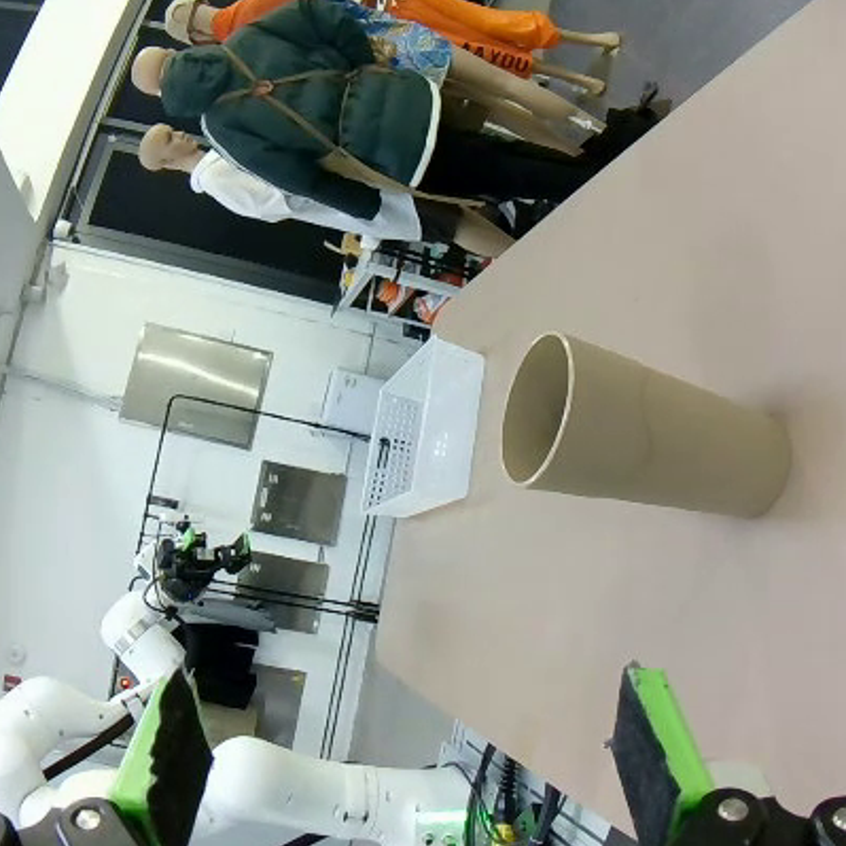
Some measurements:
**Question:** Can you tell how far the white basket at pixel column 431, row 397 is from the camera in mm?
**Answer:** 955

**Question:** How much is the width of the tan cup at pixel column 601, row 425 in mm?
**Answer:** 70

